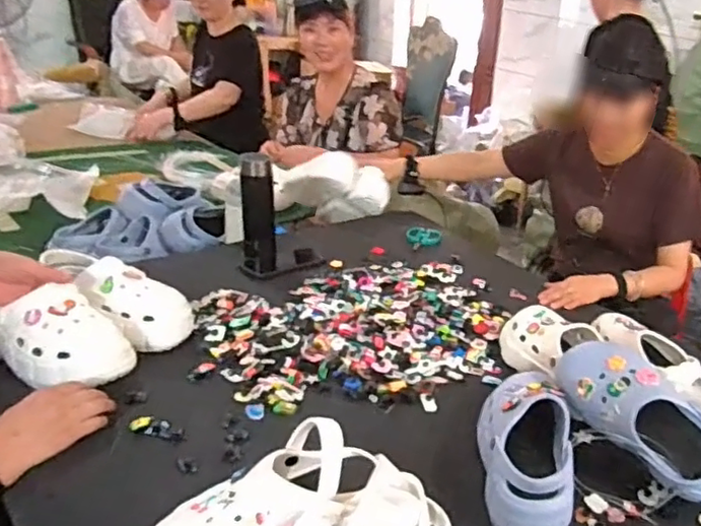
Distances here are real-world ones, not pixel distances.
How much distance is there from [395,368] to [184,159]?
1.43 m

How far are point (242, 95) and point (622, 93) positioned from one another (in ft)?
5.62

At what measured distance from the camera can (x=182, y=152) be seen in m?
2.25

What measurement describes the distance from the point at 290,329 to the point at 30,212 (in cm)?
96.9

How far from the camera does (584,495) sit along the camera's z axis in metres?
0.72

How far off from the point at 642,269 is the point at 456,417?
70.5 cm

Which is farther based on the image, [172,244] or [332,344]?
[172,244]

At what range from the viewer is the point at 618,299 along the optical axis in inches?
47.43

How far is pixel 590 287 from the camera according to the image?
118.8cm

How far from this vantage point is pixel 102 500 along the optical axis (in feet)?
2.49

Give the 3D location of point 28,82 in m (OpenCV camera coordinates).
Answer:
(-1.133, -0.651, 2.673)

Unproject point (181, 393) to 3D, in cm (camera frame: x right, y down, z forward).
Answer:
(-22.4, 18.6, 93.2)

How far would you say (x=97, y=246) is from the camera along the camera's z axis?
146.8 cm

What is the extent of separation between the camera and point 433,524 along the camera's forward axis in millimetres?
613

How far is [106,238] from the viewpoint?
4.850 ft

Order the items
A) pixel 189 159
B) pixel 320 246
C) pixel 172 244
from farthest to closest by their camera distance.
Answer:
1. pixel 189 159
2. pixel 320 246
3. pixel 172 244

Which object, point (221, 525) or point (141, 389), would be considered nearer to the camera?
point (221, 525)

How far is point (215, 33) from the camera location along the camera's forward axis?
8.539 feet

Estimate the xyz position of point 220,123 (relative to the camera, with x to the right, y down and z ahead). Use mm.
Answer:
(-463, -529, 2611)

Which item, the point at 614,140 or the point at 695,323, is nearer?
the point at 614,140

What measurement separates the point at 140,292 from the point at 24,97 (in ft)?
6.21

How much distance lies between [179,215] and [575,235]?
0.91 m

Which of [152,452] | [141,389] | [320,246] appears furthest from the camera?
[320,246]
